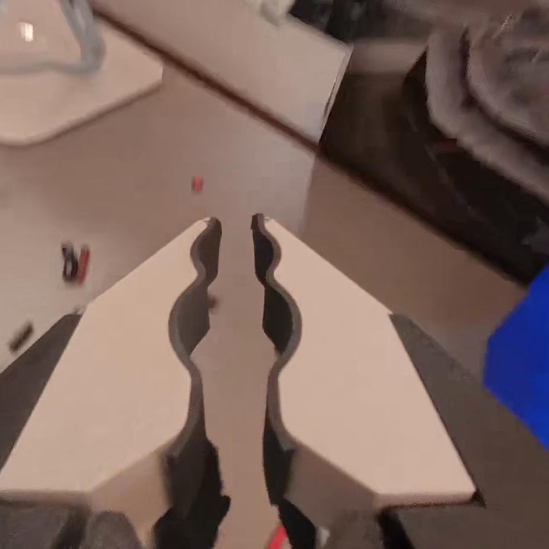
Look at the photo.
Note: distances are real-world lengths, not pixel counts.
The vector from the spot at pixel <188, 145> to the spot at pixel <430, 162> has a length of 0.181 m.
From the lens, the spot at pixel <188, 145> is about 0.372 m away.
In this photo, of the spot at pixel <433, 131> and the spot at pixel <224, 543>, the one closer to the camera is the spot at pixel <224, 543>.
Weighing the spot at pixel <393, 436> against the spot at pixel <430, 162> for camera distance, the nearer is the spot at pixel <393, 436>.
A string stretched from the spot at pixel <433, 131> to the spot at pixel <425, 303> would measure 0.117 m.
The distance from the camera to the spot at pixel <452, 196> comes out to 0.356 m.
